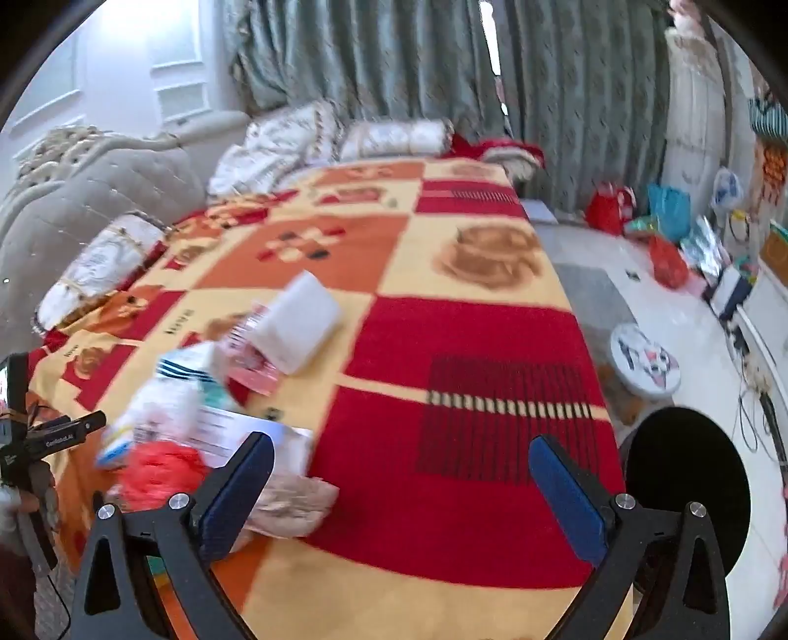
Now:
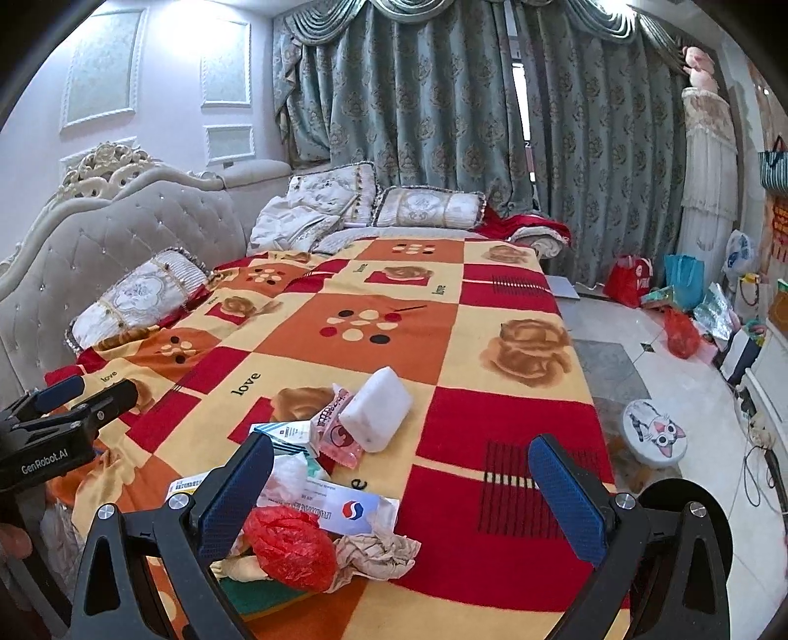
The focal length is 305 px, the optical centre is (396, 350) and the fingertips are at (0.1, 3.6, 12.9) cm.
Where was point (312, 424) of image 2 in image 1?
[218, 346]
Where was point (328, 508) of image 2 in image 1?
[227, 444]
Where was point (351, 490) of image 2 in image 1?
[258, 421]
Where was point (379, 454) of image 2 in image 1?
[299, 376]
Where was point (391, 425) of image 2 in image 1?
[309, 339]
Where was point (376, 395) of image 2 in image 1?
[292, 305]
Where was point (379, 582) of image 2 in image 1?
[283, 541]
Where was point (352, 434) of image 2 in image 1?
[264, 354]
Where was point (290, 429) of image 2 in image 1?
[194, 353]
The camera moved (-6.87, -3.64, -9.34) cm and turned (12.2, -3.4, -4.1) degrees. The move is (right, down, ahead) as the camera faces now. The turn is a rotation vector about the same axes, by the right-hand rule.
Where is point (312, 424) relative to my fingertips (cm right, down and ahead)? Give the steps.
Same point in image 1: (218, 346)
Lens distortion: too large to triangulate
Depth by eye ≈ 29.7 cm
Right of the camera ≈ -8.6 cm
Down from the camera ≈ 7.5 cm
From the fingertips = (right, down, depth) − fingertips = (-8.6, 7.5, 29.7) − (0.1, 3.6, 12.9) = (-8.7, 3.9, 16.8) cm
Between the fingers? no
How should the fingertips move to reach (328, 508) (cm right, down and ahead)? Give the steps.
Same point in image 1: (227, 444)
Lens distortion: too large to triangulate
Depth by eye ≈ 23.8 cm
Right of the camera ≈ -6.0 cm
Down from the camera ≈ 14.0 cm
From the fingertips = (right, down, depth) − fingertips = (-6.0, 14.0, 23.8) − (0.1, 3.6, 12.9) = (-6.1, 10.4, 10.9) cm
Between the fingers? no
